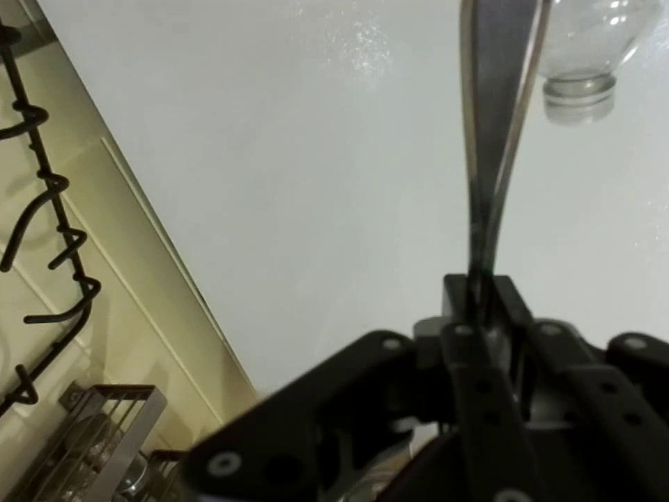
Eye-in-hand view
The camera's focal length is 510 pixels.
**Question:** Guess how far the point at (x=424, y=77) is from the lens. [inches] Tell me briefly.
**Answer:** 15.6 inches or so.

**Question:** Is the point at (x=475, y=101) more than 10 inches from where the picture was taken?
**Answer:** No

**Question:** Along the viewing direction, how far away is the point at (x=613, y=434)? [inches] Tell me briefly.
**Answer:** Around 3.2 inches.

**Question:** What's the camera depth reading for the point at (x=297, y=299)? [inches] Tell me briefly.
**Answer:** I'd say 24.4 inches.

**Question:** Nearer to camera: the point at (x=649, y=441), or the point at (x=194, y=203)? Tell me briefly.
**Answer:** The point at (x=649, y=441).

